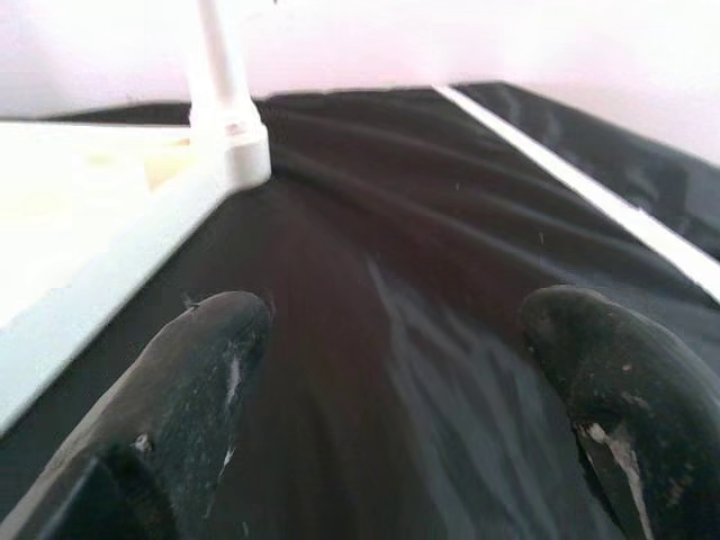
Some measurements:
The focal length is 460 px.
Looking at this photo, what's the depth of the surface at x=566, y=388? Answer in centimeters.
Around 8.1 cm.
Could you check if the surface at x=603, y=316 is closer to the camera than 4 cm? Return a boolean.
False
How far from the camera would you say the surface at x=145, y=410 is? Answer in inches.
Around 2.4 in.
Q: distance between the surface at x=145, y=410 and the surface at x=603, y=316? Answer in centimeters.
Around 7.4 cm.
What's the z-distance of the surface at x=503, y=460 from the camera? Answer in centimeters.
Around 15.8 cm.
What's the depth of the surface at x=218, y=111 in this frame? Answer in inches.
Around 11.5 in.
